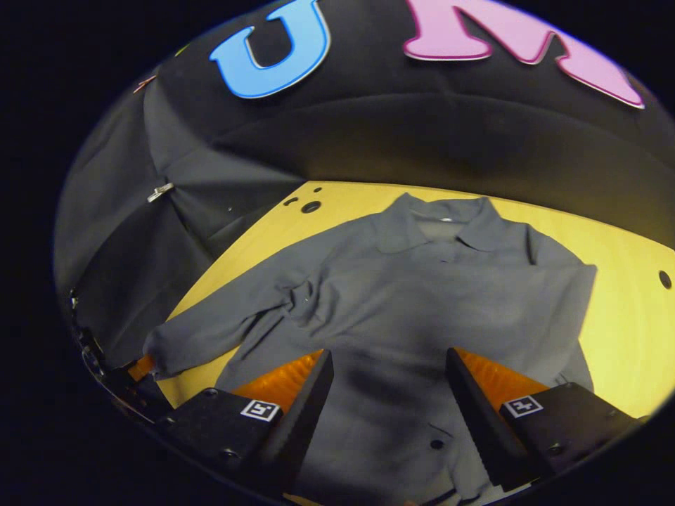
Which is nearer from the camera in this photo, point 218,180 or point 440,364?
point 440,364

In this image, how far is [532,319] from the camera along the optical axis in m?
0.18

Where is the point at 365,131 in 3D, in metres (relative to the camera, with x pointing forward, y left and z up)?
(0.385, -0.044, 0.275)

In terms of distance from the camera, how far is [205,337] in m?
0.37

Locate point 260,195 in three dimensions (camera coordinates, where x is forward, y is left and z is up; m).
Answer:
(0.755, 0.283, 0.232)

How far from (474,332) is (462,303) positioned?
48 mm

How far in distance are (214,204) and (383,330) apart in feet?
2.81

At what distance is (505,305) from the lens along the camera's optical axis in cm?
21.8

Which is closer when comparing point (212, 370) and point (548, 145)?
point (548, 145)

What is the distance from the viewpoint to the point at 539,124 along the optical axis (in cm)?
17.9

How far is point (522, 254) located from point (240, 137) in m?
0.72

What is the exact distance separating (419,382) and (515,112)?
0.44 meters

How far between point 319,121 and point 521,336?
541 mm

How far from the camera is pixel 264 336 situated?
31.1 centimetres

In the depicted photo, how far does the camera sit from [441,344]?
21.7cm

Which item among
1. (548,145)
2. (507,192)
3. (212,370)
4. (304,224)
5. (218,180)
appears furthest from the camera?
(218,180)

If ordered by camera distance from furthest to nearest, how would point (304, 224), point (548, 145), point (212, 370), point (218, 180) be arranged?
point (218, 180)
point (304, 224)
point (212, 370)
point (548, 145)

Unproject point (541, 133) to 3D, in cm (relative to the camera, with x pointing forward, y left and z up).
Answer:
(19.1, -30.1, 22.3)

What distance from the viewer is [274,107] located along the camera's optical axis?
0.38m

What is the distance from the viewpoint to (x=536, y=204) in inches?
12.78

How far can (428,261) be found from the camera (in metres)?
0.32

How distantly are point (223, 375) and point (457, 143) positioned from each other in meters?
0.59
